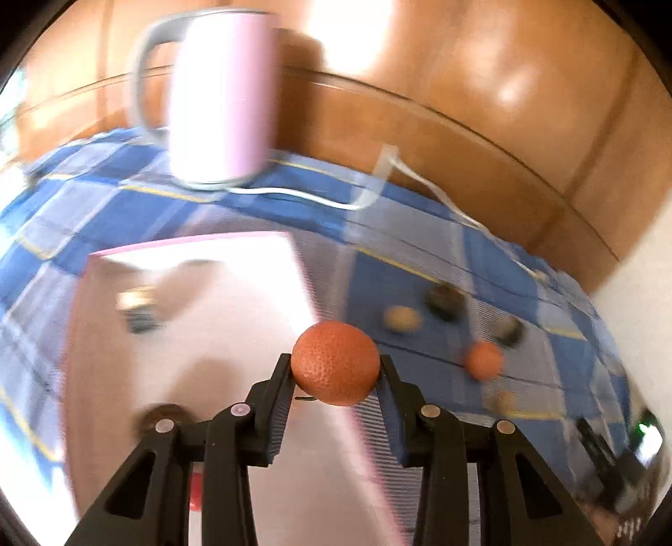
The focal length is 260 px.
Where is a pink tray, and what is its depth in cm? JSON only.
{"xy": [198, 273], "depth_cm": 20.4}
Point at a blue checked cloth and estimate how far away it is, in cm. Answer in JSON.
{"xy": [420, 260], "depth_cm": 31.2}
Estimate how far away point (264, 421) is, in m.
0.07
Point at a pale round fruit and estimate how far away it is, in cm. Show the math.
Location: (402, 318)
Endpoints: (401, 332), (403, 306)
Apparent size = √((403 - 401)² + (332 - 306)²) = 26 px
Actual size ≈ 2.3 cm
Depth = focal length × actual size / apparent size = 260 × 2.3 / 26 = 23.0 cm
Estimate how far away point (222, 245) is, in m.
0.21
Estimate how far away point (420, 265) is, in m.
0.30
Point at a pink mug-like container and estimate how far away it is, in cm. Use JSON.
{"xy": [223, 101], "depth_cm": 20.7}
